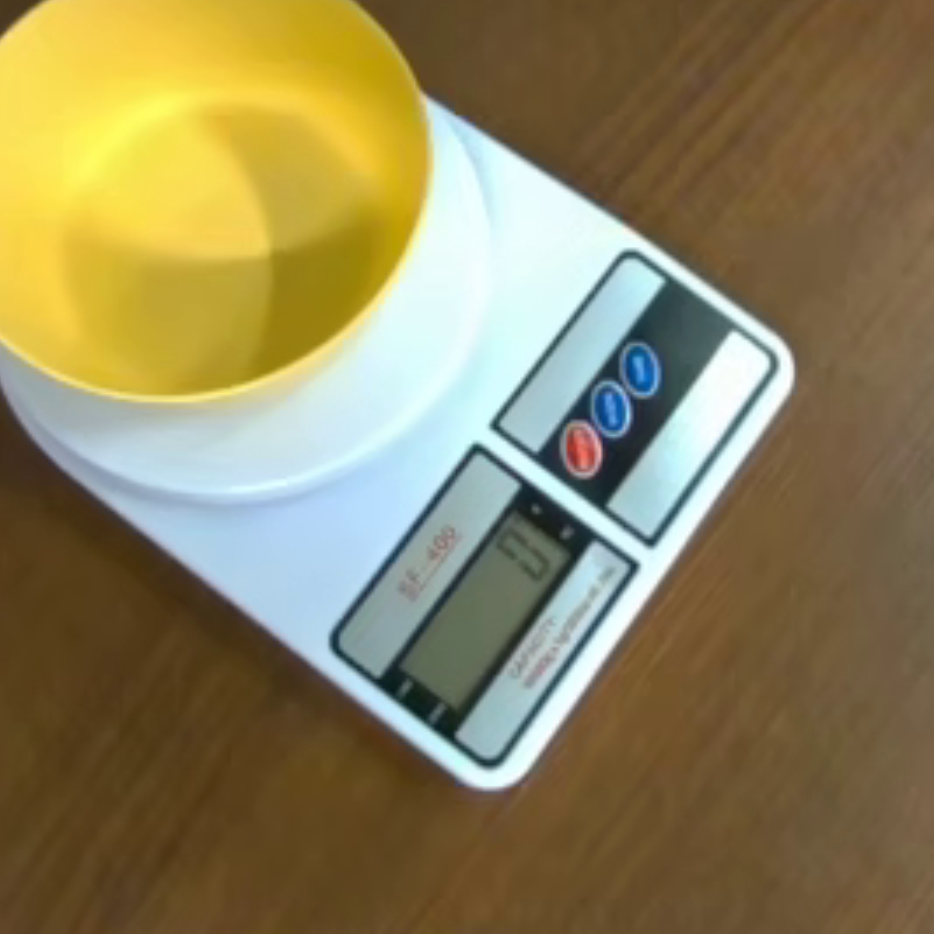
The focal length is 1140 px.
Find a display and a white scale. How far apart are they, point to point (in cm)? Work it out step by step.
Display: pixel (498, 596), depth ≈ 30.7 cm
White scale: pixel (435, 508), depth ≈ 31.0 cm
Offset in the image plane ≈ 2.9 cm
Depth offset = 31.0 - 30.7 = 0.3 cm
Total distance = √(offset in the image plane² + depth offset²) = √(2.9² + 0.3²) = 2.9 cm
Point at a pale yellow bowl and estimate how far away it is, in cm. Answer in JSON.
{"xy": [187, 134], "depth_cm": 32.0}
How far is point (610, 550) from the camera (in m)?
0.312
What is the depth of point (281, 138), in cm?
31.9
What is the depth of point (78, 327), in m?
0.299
